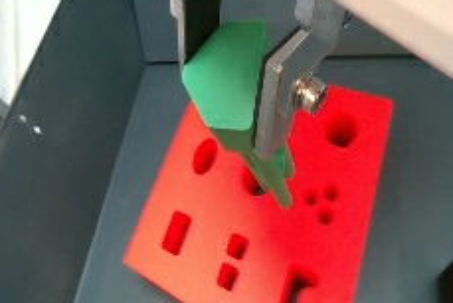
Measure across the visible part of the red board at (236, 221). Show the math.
Physical span ≈ 22.8 cm
Edge pixels: (150, 203), (363, 248)
Span in pixels = √((363 − 150)² + (248 − 203)²) = 218 px
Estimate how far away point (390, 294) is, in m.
0.305
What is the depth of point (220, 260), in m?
0.317
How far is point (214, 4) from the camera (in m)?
0.137
